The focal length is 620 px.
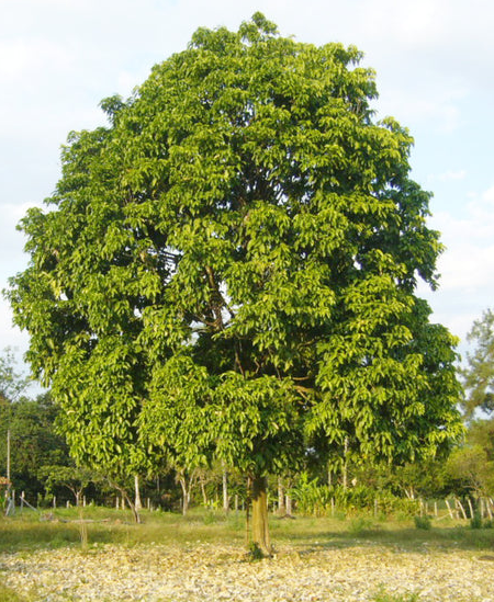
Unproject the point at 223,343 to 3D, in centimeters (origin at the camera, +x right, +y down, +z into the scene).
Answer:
(-62, 113, 1641)

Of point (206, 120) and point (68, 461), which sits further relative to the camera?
point (68, 461)

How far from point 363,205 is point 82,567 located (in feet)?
36.8

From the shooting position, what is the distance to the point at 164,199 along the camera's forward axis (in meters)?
14.9

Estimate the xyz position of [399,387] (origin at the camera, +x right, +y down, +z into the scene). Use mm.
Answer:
(3476, 1982, 14199)

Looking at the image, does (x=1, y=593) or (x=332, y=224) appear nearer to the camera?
(x=1, y=593)

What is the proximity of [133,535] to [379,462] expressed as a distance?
11405 mm

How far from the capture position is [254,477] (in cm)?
1629

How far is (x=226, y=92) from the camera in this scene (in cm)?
1515

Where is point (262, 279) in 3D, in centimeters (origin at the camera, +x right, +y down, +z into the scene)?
(37, -51, 1444)

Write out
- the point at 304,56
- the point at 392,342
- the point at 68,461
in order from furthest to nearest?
1. the point at 68,461
2. the point at 304,56
3. the point at 392,342

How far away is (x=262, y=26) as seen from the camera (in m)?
17.9

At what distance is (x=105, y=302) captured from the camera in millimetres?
14498

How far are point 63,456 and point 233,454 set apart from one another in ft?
135

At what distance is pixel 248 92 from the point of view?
1527 cm

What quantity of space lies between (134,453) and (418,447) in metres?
6.81

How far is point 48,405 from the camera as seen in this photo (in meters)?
55.8

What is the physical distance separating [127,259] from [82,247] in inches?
46.7

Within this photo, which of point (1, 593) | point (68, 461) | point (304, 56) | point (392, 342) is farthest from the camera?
point (68, 461)

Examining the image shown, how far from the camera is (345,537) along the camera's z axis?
2505 centimetres

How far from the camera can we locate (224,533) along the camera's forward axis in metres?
24.6

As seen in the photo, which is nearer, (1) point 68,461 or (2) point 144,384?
(2) point 144,384

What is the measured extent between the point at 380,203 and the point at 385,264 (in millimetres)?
1476
